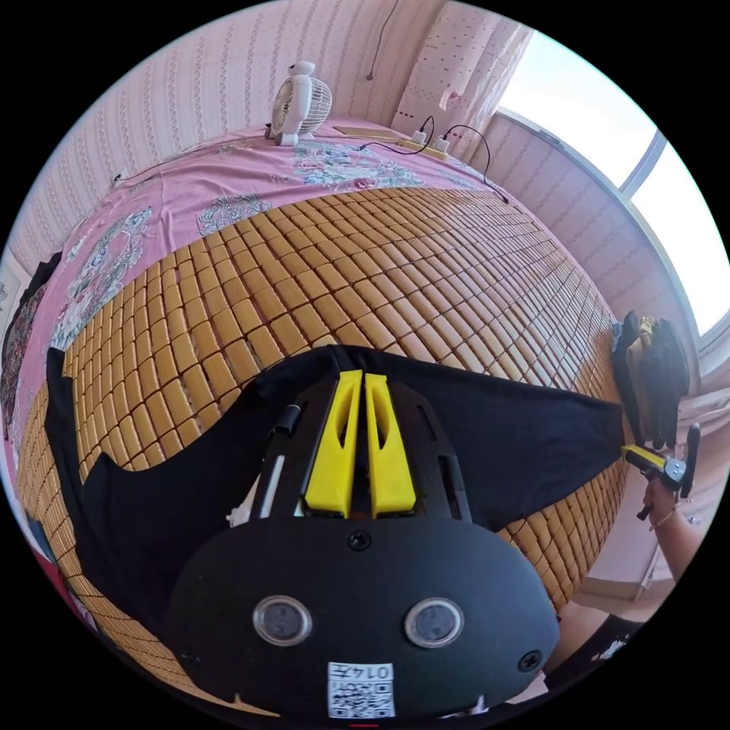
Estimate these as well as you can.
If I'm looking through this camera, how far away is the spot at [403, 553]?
Approx. 4.2 cm
